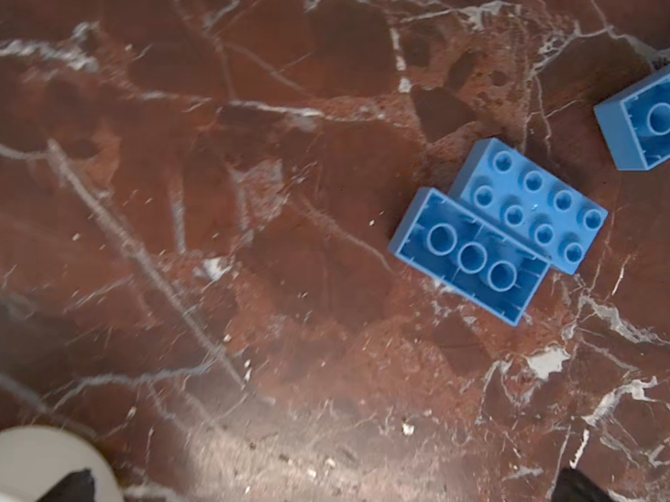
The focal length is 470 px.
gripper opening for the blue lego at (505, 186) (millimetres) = 33
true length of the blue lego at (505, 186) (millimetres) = 68
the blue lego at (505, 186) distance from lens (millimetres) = 208
